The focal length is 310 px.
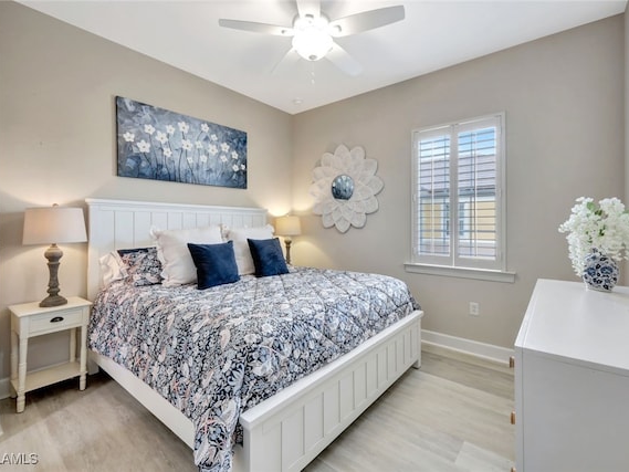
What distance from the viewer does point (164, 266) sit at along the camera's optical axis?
2405 mm

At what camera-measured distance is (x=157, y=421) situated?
1.95m

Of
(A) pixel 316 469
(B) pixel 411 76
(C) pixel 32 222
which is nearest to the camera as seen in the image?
(A) pixel 316 469

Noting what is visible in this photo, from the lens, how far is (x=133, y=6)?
2.22 metres

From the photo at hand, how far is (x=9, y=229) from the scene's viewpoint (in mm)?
2202

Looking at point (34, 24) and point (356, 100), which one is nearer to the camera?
point (34, 24)

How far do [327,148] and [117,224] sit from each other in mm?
2555

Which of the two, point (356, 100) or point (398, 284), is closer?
point (398, 284)

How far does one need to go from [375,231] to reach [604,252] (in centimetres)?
224

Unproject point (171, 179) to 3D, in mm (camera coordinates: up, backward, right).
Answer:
(571, -3093, -1443)

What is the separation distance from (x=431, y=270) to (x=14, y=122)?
3.72 metres

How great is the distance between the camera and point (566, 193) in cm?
249

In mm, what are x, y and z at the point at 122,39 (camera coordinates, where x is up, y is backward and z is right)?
(1698, -2636, -1659)

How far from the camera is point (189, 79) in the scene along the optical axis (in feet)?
10.5

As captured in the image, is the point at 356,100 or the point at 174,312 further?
the point at 356,100

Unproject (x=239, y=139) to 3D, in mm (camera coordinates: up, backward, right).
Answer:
(1161, -3683, -906)

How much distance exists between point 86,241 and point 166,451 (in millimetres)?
1689

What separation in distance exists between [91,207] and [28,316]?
2.96 feet

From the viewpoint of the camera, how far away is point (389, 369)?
7.38 ft

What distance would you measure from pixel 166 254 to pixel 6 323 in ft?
3.81

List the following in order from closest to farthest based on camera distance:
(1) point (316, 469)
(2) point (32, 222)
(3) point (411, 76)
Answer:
(1) point (316, 469) < (2) point (32, 222) < (3) point (411, 76)

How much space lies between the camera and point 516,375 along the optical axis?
870 mm

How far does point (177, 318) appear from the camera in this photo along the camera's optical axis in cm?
166
